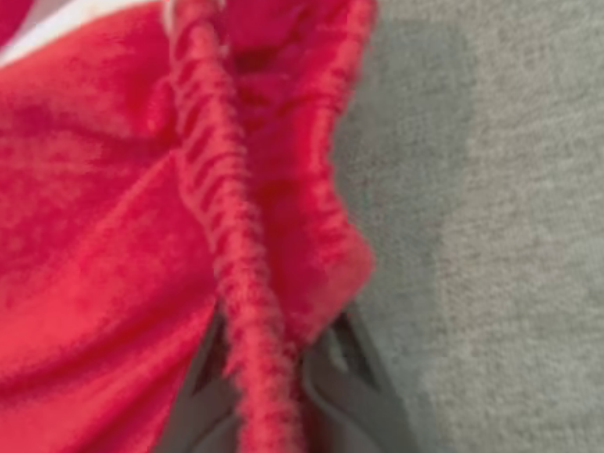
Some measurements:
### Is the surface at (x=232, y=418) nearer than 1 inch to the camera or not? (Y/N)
N

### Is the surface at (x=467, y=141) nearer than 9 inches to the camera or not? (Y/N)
Y

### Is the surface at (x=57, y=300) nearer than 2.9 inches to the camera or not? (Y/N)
N

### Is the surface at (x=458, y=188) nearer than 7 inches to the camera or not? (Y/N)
Y

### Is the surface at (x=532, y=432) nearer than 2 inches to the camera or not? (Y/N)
N

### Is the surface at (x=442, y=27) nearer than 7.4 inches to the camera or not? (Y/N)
Y

